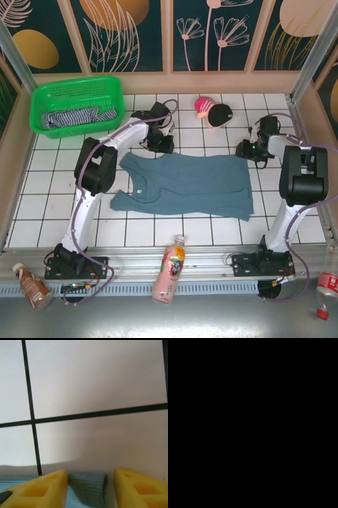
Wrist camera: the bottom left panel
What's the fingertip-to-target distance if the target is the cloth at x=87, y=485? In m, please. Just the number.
0.006

